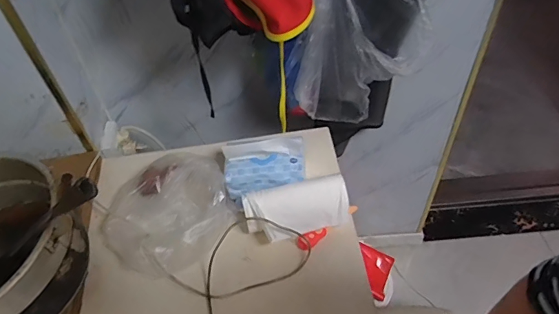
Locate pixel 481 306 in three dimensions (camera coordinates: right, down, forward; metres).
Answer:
(0.699, 0.516, 1.487)

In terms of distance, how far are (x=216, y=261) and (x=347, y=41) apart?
1.482 feet

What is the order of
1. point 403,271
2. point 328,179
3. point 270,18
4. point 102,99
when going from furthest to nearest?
point 403,271 > point 102,99 > point 328,179 > point 270,18

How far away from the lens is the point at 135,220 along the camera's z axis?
75.5 cm

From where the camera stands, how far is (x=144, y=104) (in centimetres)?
101.0

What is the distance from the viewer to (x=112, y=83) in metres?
0.962

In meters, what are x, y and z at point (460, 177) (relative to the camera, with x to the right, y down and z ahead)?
(0.787, 0.088, 1.860)

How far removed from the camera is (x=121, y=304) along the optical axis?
0.686 metres

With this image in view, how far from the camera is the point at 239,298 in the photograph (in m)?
0.659

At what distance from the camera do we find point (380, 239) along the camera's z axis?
1572mm

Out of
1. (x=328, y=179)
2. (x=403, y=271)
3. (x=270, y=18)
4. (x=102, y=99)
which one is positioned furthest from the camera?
(x=403, y=271)

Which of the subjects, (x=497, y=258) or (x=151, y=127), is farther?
(x=497, y=258)

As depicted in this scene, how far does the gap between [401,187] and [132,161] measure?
0.890 meters

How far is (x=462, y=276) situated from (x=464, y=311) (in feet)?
0.436

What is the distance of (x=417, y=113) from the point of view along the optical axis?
1143mm

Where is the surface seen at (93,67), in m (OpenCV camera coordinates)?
(-0.405, -0.195, 0.924)

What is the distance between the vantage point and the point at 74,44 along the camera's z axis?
2.866 feet

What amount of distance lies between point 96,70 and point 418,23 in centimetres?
67.6

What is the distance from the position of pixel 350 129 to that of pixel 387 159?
294 mm

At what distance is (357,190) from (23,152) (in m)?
0.955

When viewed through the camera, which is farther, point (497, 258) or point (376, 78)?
point (497, 258)

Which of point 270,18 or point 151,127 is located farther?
point 151,127

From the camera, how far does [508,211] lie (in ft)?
5.699
